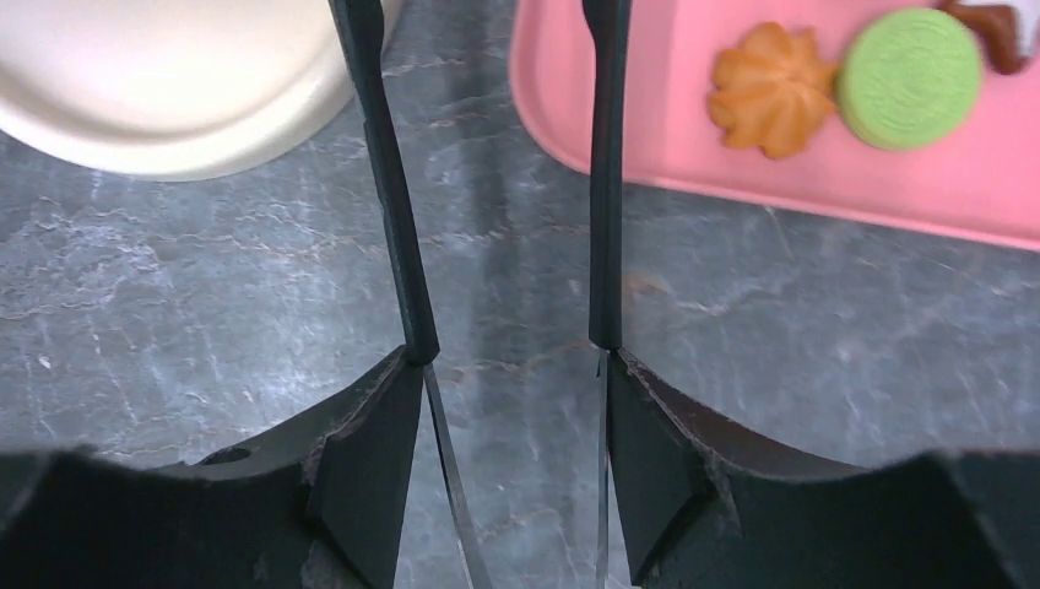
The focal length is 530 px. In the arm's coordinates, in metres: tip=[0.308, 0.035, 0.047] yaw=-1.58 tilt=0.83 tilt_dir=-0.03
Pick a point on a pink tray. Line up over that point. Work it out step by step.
Pink tray: at (954, 189)
Spot straight below the gripper: (510, 337)
Error right in the picture ~ 0.154 m
Error up in the picture ~ 0.051 m
Picture right, in the arm's axes = (cos(yaw), sin(yaw)) = (cos(-1.58), sin(-1.58)) = (-0.009, -1.000)
Picture up, in the arm's axes = (-sin(yaw), cos(yaw)) = (1.000, -0.009)
Move = error right * picture right + error up * picture up = 0.154 * (-0.009, -1.000) + 0.051 * (1.000, -0.009) = (0.050, -0.154) m
Goal = tip + move = (0.308, 0.035) + (0.050, -0.154) = (0.358, -0.119) m
Distance to move = sqrt(0.050**2 + (-0.154)**2) = 0.162 m
Lined up already (within 0.02 m)? 0.162 >= 0.02, so no
